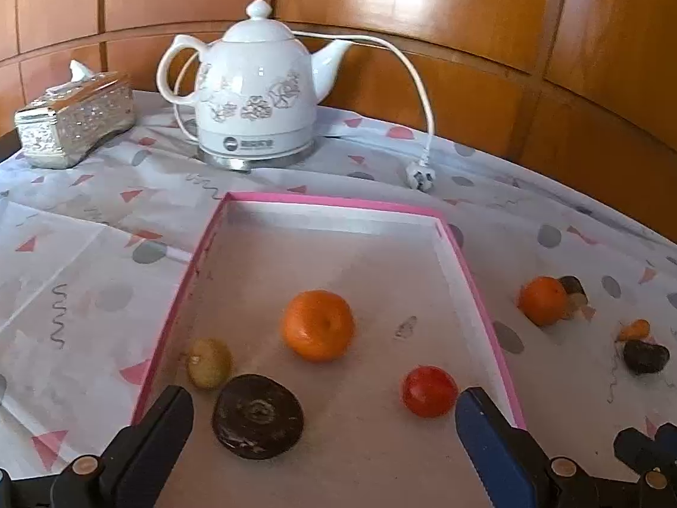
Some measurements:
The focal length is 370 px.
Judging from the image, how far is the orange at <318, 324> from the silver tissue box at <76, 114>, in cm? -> 45.1
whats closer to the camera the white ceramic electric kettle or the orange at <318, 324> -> orange
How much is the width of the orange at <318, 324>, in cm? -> 4.0
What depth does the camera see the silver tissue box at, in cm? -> 37.1
